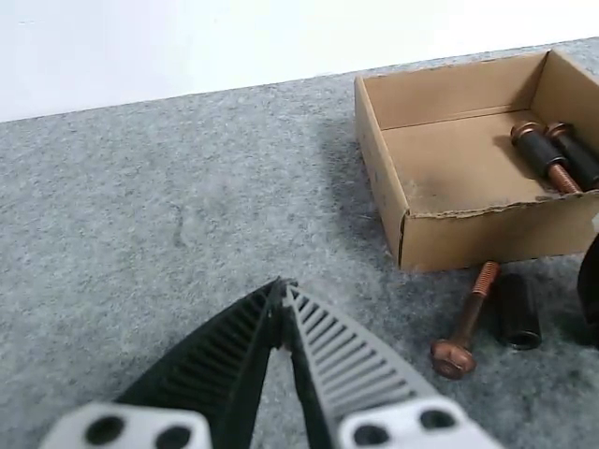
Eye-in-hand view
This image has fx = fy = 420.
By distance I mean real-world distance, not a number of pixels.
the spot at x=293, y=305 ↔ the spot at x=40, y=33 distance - 42.0 cm
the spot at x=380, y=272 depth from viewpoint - 24.7 cm
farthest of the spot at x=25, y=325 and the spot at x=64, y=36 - the spot at x=64, y=36
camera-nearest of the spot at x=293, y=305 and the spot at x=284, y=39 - the spot at x=293, y=305
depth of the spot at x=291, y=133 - 36.7 cm
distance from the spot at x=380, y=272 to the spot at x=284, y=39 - 27.5 cm
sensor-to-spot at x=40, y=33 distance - 39.8 cm
